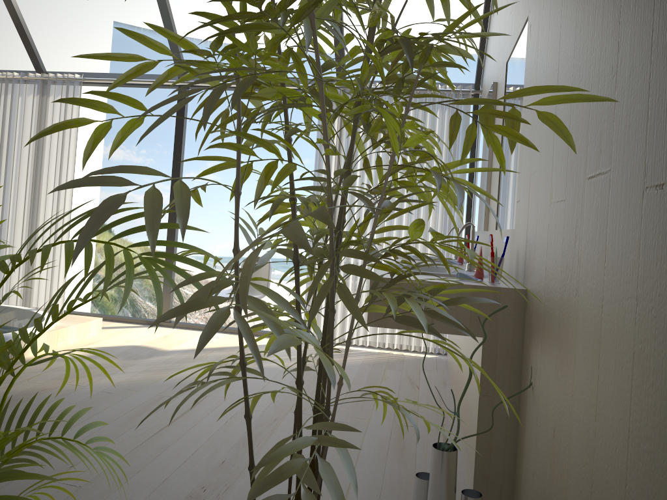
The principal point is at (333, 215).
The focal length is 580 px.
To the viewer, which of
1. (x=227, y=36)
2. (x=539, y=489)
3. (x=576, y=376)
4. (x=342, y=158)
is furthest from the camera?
(x=342, y=158)

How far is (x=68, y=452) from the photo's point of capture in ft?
7.28

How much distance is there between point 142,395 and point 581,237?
2452mm

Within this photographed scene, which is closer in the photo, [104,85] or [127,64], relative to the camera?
[104,85]

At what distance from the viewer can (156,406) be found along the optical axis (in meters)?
2.83

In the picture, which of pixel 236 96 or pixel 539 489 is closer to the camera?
pixel 236 96

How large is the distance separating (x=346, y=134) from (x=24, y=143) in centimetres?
283

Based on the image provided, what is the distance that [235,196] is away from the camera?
35.2 inches

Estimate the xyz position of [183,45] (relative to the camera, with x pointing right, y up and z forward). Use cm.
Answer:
(-25, 28, 96)

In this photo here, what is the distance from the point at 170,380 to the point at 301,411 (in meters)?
2.56

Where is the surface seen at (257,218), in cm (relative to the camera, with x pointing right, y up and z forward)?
(-199, -8, 1510)

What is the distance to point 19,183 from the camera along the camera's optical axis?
501cm

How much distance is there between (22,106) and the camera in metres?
5.07

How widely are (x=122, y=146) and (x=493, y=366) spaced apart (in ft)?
44.4

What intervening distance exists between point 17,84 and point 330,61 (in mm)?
5132

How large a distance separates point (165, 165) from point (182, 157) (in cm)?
1005

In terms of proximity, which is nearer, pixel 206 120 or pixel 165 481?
pixel 206 120

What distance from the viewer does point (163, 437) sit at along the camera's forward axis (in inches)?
96.2

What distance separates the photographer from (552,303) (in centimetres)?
155

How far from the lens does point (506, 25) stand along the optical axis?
121 inches

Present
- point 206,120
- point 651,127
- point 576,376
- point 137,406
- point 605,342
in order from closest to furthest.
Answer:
point 206,120, point 651,127, point 605,342, point 576,376, point 137,406

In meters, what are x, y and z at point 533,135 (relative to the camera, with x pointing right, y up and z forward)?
(0.70, 0.28, 2.03)

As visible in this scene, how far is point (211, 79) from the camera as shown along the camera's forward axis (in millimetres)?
718
